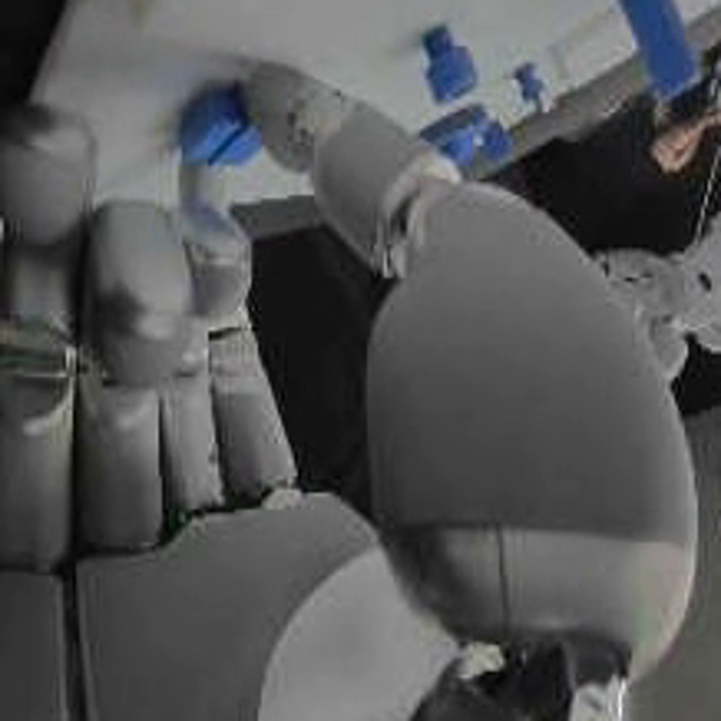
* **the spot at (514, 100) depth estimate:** 28.2 cm.
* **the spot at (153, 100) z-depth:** 9.5 cm.
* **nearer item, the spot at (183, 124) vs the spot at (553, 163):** The spot at (183, 124).
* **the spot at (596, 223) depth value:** 250.8 cm.
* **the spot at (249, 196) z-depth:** 22.5 cm.
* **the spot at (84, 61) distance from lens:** 6.7 cm.
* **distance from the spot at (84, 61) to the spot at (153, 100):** 2.8 cm.
